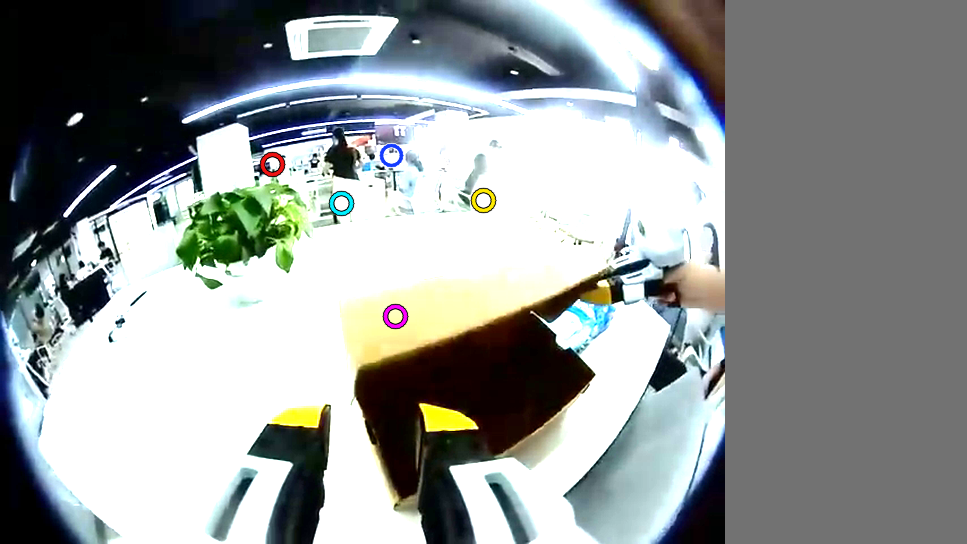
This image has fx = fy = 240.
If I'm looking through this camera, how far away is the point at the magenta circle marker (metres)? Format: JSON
{"result_m": 0.13}

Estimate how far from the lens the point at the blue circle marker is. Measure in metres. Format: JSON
{"result_m": 2.95}

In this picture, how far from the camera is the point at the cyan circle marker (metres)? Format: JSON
{"result_m": 2.70}

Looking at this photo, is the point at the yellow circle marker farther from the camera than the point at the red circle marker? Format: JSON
{"result": false}

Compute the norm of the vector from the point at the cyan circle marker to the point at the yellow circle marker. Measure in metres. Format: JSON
{"result_m": 1.82}

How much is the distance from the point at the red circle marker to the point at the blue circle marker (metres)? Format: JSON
{"result_m": 3.87}

